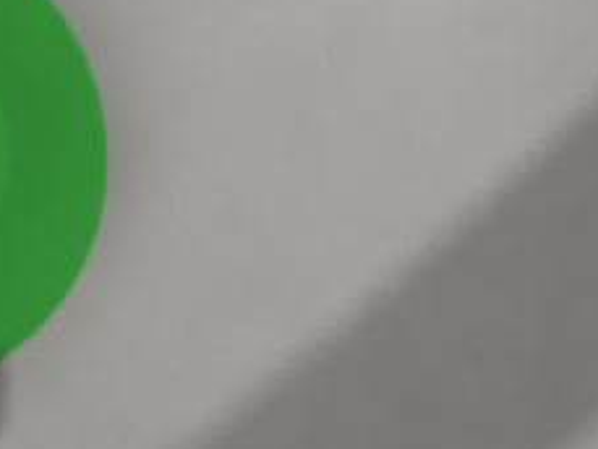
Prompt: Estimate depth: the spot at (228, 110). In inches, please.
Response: It's roughly 11.6 in from the lens.

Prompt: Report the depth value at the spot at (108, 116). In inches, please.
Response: Roughly 11.5 in from the viewpoint.

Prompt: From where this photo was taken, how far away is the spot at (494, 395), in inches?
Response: The depth is 12.7 in.

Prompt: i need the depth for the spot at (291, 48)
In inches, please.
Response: I'd say 11.6 in.

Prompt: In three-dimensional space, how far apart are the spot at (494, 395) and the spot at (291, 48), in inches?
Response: 5.5 in

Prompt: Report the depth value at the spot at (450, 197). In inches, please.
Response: That's 12.1 in.

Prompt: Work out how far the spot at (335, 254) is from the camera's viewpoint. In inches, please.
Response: It's about 12.1 in away.

